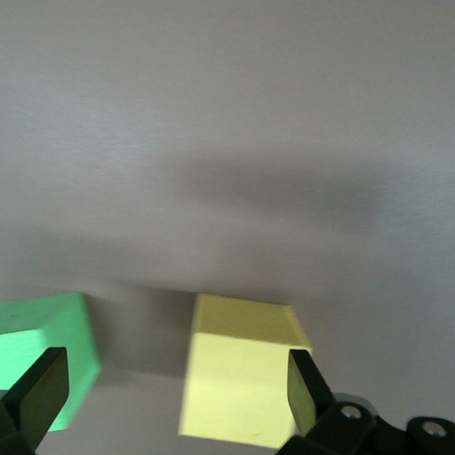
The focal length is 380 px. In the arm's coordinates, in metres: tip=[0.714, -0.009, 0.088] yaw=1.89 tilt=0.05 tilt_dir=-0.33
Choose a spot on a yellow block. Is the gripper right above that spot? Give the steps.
Yellow block: pixel (241, 370)
Going straight down, the gripper lands at: (190, 302)
Offset right in the picture: about 0.031 m
Offset up in the picture: about -0.018 m
Picture right, in the arm's axes = (cos(yaw), sin(yaw)) = (cos(1.89), sin(1.89)) = (-0.314, 0.949)
Picture up, in the arm's axes = (-sin(yaw), cos(yaw)) = (-0.949, -0.314)
Move = offset right * picture right + offset up * picture up = 0.031 * (-0.314, 0.949) + (-0.018) * (-0.949, -0.314) = (0.007, 0.035) m
New position = tip + move = (0.714, -0.009) + (0.007, 0.035) = (0.721, 0.026) m
Distance to move = sqrt(0.007^2 + 0.035^2) = 0.036 m
Lined up (within 0.02 m)? 0.036 >= 0.02, so no
